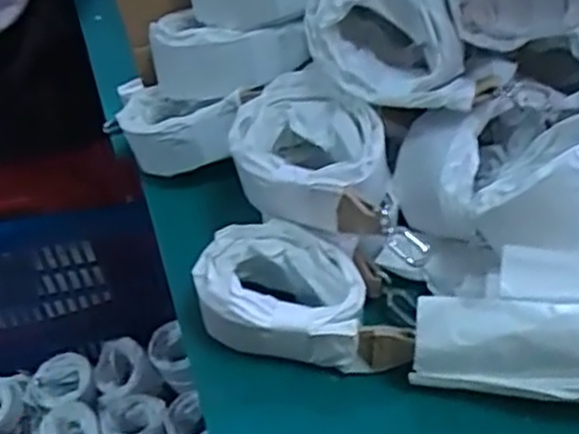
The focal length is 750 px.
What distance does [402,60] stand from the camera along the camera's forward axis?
1.709ft

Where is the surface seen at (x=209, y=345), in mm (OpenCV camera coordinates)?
(-53, 85, 496)

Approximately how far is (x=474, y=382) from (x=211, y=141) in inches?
9.89

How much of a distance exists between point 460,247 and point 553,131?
0.312 feet

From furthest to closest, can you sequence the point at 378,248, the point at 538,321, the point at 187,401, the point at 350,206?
the point at 187,401 → the point at 378,248 → the point at 350,206 → the point at 538,321

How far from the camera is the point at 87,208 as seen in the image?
1044 millimetres

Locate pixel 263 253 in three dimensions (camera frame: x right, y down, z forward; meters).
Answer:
(-0.017, 0.023, 0.485)

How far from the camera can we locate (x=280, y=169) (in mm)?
462

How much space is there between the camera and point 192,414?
1150 mm

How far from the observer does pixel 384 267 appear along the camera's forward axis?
49.3cm

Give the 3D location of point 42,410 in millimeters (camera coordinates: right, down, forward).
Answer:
(-383, 300, 1164)

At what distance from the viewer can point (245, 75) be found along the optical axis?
57.4 centimetres

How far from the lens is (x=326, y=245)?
18.75 inches

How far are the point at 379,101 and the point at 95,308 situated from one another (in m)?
0.878

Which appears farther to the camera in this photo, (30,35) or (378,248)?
(30,35)

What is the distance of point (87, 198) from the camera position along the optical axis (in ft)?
3.548

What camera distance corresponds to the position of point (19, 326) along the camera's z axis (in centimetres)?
124.1

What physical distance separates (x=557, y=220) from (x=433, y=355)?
0.102m

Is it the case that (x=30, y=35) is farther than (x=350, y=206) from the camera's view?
Yes

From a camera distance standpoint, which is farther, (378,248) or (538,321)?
(378,248)

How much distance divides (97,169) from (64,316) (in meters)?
0.322

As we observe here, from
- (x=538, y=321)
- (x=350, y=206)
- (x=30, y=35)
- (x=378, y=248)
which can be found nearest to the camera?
(x=538, y=321)

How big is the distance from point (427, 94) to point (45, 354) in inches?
38.35
